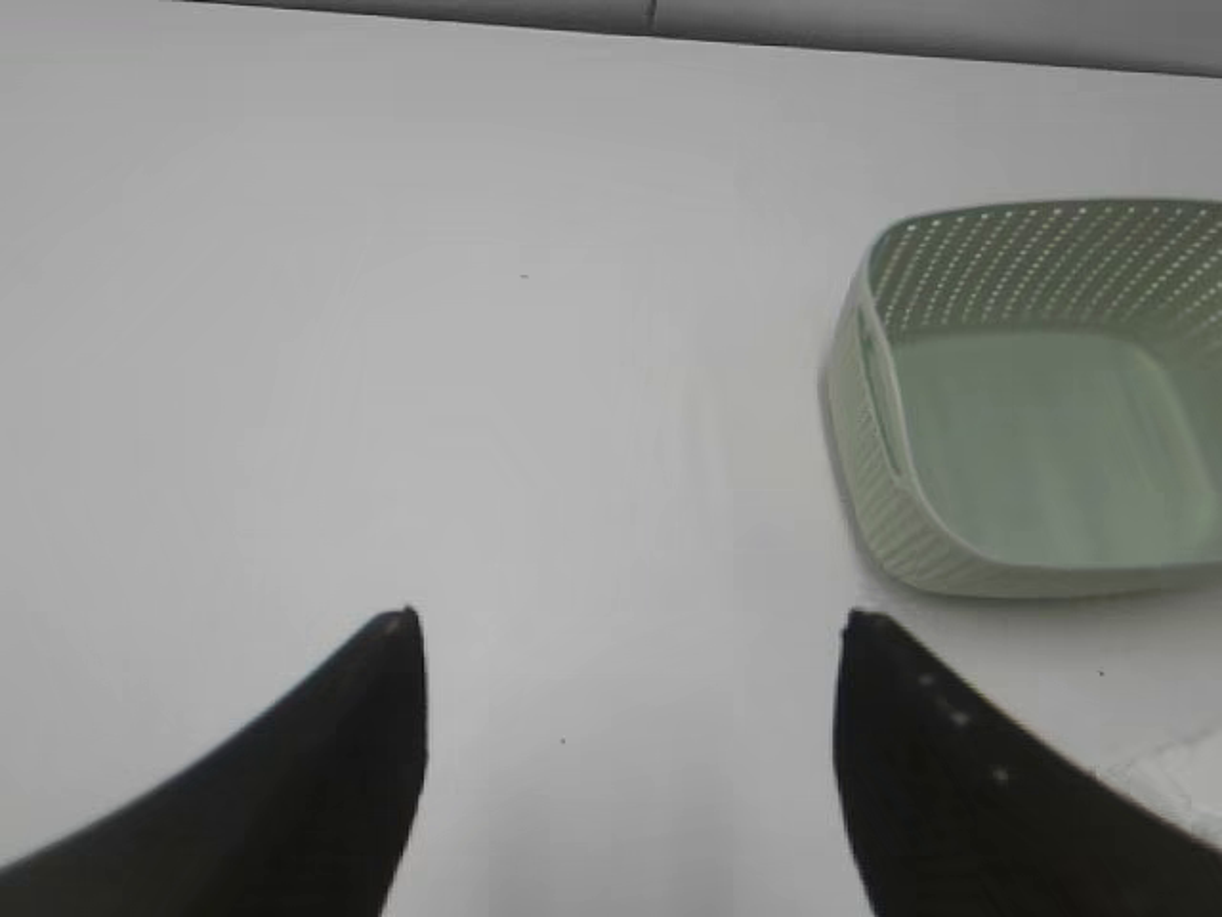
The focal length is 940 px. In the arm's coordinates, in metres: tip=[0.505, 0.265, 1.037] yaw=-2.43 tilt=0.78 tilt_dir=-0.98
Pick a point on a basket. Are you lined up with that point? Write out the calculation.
Basket: pixel (1024, 373)
Going straight down, the gripper lands at: (536, 783)
Gap right in the image: about 0.249 m
Gap up in the image: about 0.206 m
Image right, in the arm's axes = (cos(yaw), sin(yaw)) = (cos(-2.43), sin(-2.43)) = (-0.757, -0.653)
Image up, in the arm's axes = (-sin(yaw), cos(yaw)) = (0.653, -0.757)
Move = gap right * image right + gap up * image up = 0.249 * (-0.757, -0.653) + 0.206 * (0.653, -0.757) = (-0.054, -0.319) m
Goal = tip + move = (0.505, 0.265) + (-0.054, -0.319) = (0.451, -0.054) m
Distance to move = sqrt((-0.054)^2 + (-0.319)^2) = 0.324 m
Lined up (within 0.02 m)? 0.324 >= 0.02, so no
